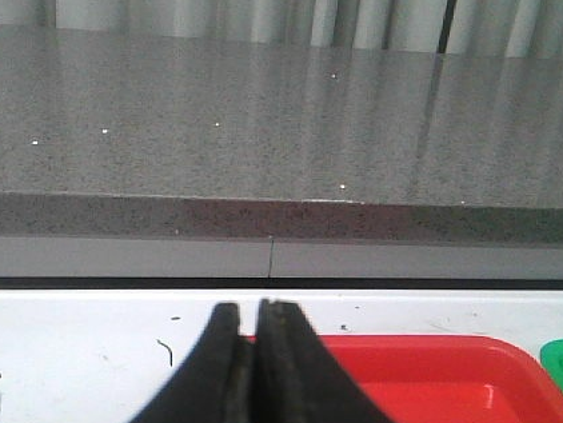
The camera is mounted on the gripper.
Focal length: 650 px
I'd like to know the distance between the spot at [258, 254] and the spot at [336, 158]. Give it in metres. roughly 0.145 metres
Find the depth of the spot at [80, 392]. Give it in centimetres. roughly 47.8 centimetres
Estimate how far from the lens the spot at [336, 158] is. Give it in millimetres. roughly 690 millimetres
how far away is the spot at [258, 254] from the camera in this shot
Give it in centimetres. roughly 61.8 centimetres
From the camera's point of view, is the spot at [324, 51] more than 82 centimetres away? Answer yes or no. yes
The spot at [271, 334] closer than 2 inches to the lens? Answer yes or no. no
